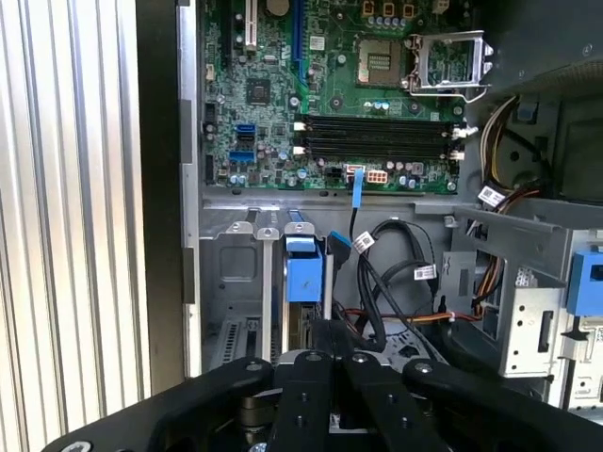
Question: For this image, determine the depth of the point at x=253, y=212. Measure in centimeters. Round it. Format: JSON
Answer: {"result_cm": 32}

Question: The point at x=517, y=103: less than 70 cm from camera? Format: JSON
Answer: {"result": true}

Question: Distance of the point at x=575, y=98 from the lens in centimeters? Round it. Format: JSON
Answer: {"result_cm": 36}

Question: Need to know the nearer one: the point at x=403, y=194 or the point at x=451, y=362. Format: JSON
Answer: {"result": "point at x=451, y=362"}

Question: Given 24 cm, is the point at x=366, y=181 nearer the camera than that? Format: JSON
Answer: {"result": false}

